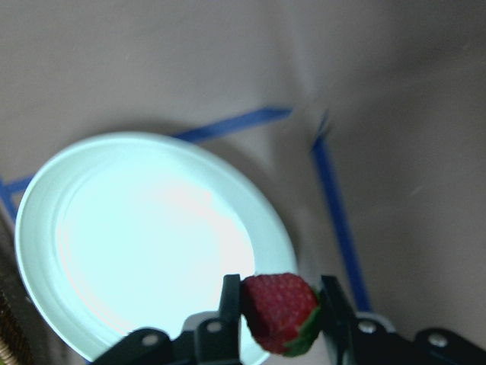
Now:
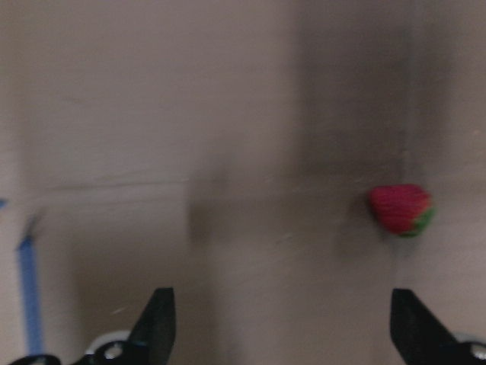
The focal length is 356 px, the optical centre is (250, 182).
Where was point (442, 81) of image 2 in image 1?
out of view
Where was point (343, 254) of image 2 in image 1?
out of view
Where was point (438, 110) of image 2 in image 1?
out of view
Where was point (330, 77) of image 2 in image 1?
out of view
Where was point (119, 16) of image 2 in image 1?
out of view
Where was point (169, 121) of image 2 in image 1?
[374, 48]
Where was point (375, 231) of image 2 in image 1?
out of view
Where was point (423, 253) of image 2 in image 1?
out of view
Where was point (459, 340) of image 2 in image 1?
on the gripper
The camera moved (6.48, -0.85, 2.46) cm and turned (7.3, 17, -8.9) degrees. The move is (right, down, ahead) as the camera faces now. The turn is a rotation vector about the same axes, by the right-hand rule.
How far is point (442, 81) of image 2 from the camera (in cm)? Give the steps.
Match in image 1: out of view, so can't triangulate
Estimated depth ≈ 22.6 cm
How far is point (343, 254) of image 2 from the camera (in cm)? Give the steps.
Match in image 1: out of view, so can't triangulate
Estimated depth ≈ 23.9 cm
